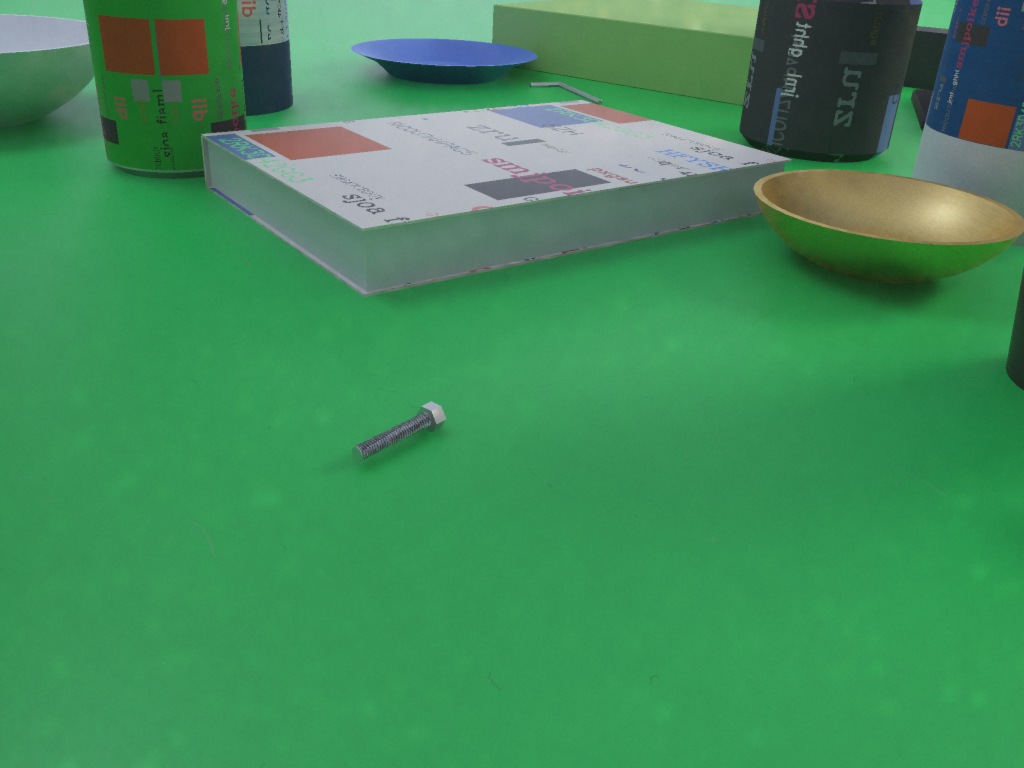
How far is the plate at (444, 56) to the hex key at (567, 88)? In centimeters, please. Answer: 13.4
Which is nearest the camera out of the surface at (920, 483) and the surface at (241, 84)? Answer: surface at (920, 483)
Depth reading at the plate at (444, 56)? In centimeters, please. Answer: 76.5
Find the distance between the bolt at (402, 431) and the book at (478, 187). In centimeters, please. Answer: 15.4
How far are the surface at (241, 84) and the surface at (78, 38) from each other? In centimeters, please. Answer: 19.5
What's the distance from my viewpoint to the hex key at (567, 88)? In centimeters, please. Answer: 68.8
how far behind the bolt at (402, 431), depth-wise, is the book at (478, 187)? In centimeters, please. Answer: 12.6
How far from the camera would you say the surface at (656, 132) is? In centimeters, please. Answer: 46.0
